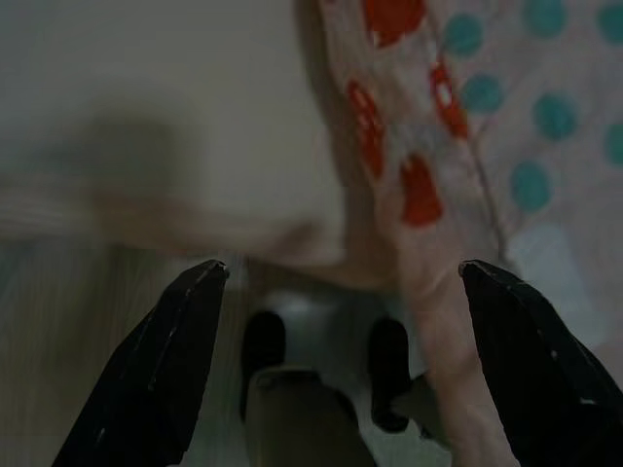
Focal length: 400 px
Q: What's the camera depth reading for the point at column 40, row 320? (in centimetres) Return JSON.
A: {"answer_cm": 57.0}
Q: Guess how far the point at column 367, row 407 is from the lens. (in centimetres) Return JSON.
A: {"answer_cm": 65.9}
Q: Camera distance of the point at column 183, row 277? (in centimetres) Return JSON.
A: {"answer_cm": 9.0}
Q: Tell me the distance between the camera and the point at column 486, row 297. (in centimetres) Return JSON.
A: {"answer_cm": 9.8}
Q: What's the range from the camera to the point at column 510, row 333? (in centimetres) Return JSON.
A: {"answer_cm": 8.5}
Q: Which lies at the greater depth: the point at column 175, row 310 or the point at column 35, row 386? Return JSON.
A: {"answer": "point at column 35, row 386"}
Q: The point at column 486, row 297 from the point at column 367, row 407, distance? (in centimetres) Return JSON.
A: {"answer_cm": 62.7}
